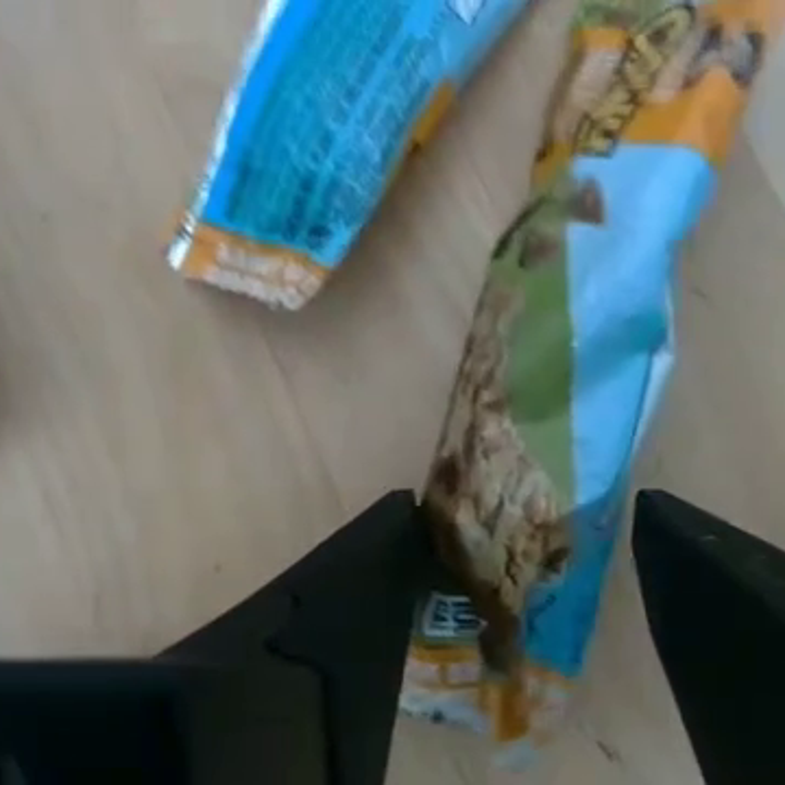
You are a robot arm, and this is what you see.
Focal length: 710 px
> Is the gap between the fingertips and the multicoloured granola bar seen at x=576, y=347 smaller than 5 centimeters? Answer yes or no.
Yes
